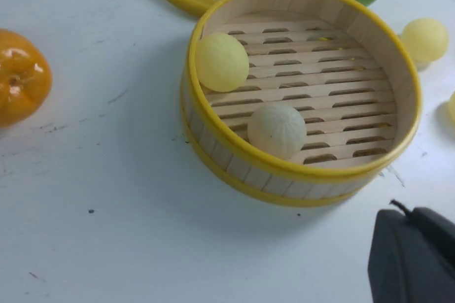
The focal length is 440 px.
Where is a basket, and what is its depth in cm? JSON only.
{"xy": [332, 68], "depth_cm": 46.2}
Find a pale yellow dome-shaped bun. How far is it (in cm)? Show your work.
Position in the image: (221, 52)
Endpoints: (222, 32), (222, 91)
Span in pixels = 91 - 32 = 59 px
Actual span ≈ 5.4 cm
Depth = focal length * actual span / span in pixels = 440 * 5.4 / 59 = 40.3 cm
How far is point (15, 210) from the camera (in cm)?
35.5
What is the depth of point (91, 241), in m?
0.353
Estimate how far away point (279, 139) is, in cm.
36.9
